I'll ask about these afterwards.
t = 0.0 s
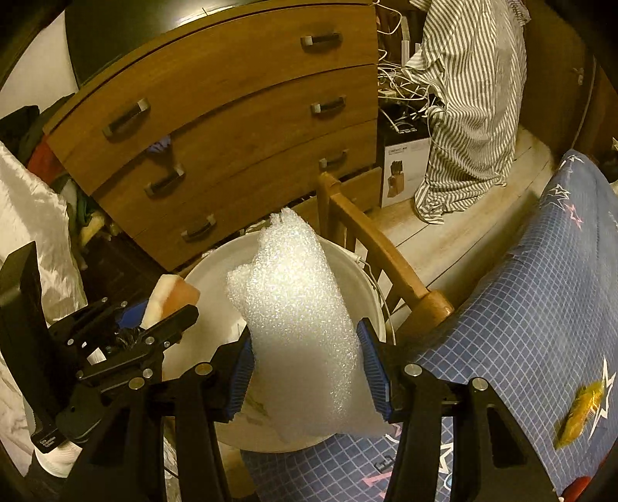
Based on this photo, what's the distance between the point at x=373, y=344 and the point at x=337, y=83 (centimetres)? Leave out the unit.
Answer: 57.1
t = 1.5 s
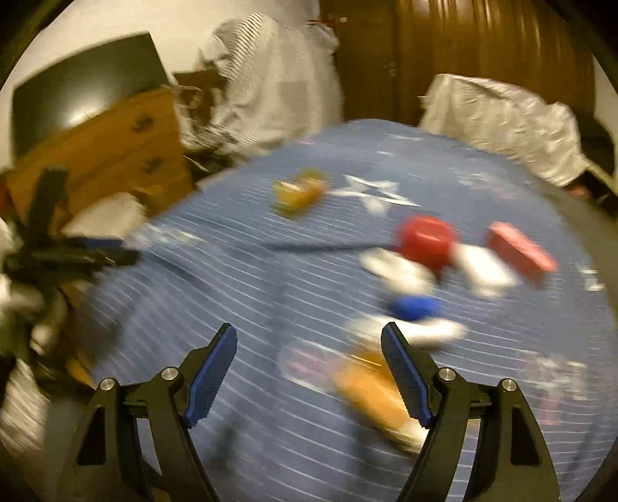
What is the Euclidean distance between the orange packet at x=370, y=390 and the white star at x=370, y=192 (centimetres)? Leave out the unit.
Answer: 34.0
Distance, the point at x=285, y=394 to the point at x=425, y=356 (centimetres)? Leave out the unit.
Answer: 12.6
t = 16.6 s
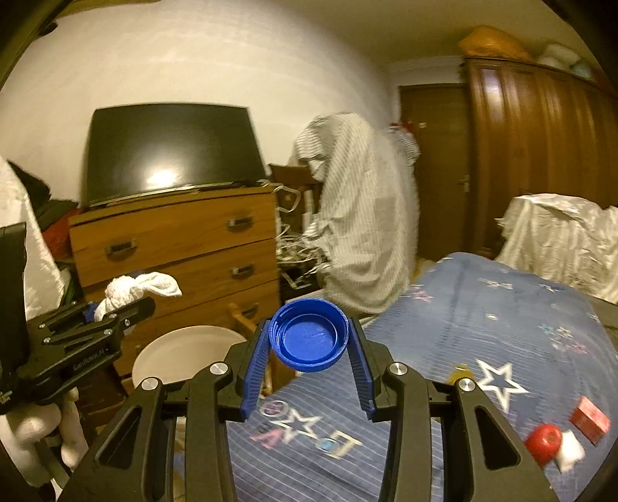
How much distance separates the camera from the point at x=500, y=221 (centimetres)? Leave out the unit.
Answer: 126.0
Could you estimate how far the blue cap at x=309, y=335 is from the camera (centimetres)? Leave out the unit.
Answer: 12.0
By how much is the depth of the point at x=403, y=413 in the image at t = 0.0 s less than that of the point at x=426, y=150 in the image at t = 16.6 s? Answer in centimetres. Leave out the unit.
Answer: 201.6
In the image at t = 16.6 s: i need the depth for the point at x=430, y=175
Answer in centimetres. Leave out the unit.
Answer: 212.3
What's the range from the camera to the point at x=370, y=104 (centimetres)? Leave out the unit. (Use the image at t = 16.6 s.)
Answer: 181.8
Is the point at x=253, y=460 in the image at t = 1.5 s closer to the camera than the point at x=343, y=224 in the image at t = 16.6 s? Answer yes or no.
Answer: yes
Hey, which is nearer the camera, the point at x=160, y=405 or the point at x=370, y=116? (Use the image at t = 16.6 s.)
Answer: point at x=160, y=405
